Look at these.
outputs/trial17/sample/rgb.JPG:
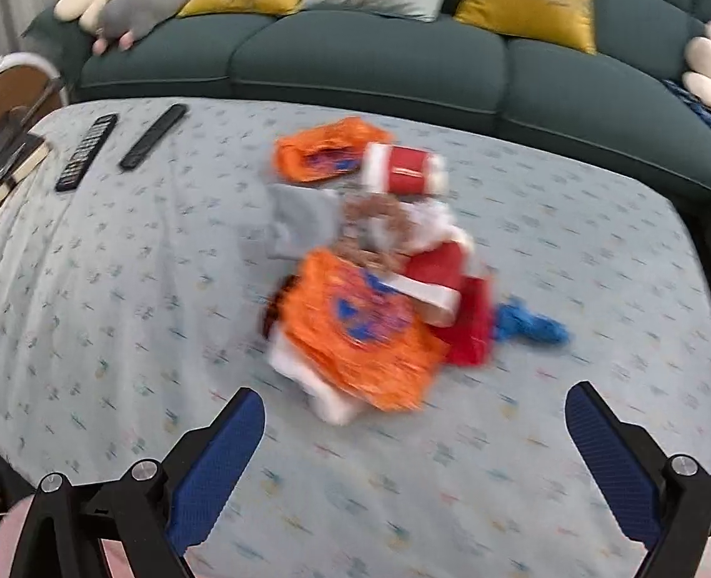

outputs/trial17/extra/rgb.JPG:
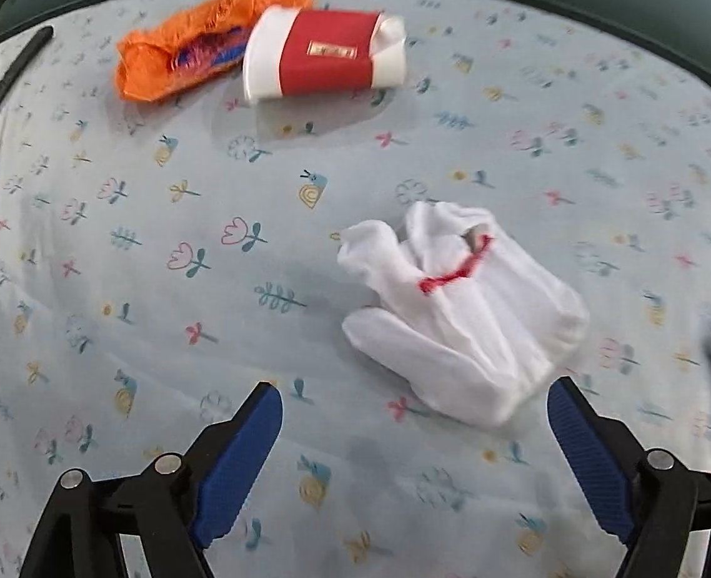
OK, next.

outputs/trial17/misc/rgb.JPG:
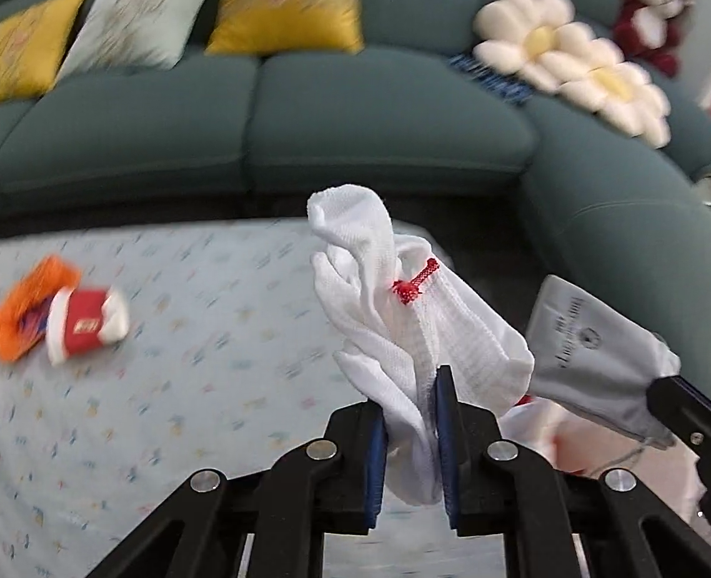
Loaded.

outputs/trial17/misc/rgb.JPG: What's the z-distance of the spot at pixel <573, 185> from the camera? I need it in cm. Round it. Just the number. 75
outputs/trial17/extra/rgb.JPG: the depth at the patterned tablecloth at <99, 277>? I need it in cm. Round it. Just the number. 17
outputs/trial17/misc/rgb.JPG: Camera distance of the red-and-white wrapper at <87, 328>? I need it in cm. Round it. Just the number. 32
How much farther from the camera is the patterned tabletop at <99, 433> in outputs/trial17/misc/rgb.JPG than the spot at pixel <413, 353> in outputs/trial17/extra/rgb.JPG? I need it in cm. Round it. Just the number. 15
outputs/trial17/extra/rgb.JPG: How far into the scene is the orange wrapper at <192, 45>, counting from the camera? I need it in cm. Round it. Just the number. 22
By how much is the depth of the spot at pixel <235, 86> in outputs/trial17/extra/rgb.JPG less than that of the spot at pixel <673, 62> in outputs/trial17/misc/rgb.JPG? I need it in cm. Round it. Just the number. 85
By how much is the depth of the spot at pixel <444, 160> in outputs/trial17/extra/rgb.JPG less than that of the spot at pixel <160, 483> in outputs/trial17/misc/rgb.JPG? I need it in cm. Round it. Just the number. 9
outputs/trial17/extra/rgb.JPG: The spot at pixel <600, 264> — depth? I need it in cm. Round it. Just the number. 17
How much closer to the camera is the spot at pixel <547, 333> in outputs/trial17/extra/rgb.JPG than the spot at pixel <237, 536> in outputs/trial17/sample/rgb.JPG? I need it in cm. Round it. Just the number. 8
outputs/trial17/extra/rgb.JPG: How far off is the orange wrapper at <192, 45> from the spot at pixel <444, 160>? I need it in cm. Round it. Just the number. 20
